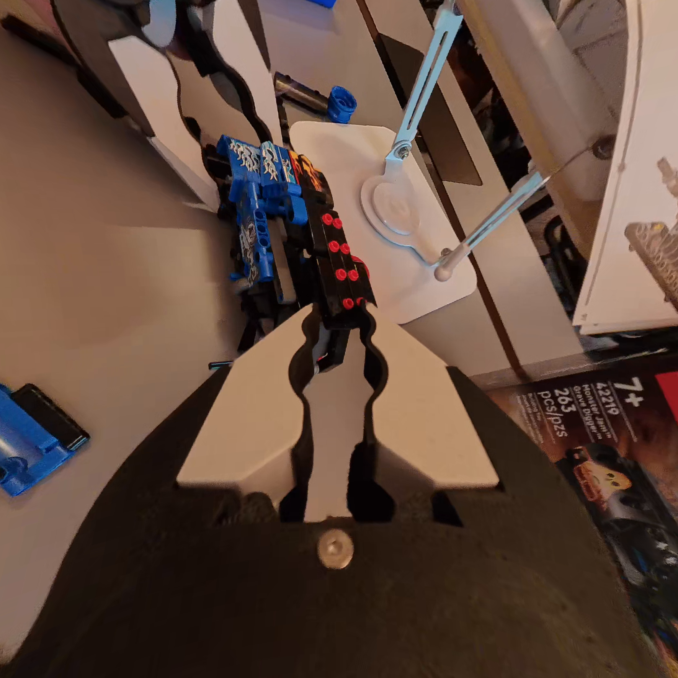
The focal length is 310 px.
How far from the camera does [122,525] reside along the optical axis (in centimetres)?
5.6

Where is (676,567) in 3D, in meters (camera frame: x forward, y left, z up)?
(0.145, -0.156, -0.105)

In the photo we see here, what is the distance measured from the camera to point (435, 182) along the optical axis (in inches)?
15.51

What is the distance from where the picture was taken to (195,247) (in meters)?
0.22

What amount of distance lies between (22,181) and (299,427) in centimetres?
23.8

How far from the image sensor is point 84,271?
0.18 m

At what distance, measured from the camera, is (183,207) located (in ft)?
0.74

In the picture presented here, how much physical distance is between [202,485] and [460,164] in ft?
1.67

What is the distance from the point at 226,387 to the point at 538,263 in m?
0.51

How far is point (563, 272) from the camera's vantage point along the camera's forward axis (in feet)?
3.83

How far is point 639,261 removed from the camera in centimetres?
13.4

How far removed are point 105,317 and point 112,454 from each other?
0.257 ft

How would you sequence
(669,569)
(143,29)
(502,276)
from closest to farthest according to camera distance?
1. (669,569)
2. (143,29)
3. (502,276)

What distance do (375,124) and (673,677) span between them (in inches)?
19.33

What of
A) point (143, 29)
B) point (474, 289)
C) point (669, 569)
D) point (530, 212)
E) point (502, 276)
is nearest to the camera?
point (669, 569)

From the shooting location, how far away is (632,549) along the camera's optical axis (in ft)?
0.52

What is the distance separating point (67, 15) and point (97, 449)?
7.99 inches

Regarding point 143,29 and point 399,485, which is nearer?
point 399,485

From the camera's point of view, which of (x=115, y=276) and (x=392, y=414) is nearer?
(x=392, y=414)

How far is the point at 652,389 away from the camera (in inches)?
5.61

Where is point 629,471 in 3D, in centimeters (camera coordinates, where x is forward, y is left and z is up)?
(15.4, -14.3, -6.5)

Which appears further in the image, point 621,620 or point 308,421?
point 308,421

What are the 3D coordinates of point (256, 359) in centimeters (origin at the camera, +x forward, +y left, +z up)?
(9.6, 2.6, -0.6)
